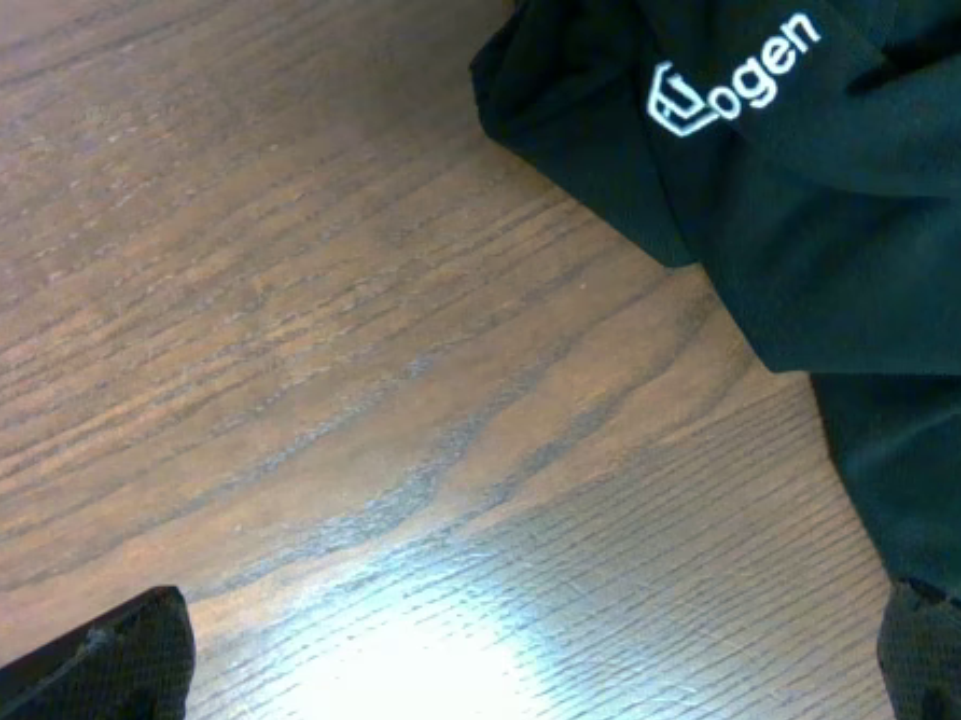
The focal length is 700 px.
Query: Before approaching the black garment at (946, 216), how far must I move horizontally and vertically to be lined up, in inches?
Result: right 4.8, up 1.2
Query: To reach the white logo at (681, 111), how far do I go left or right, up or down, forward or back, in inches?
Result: right 1.7, up 2.3, forward 5.6
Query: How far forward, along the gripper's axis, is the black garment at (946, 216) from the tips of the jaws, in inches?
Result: 5.4
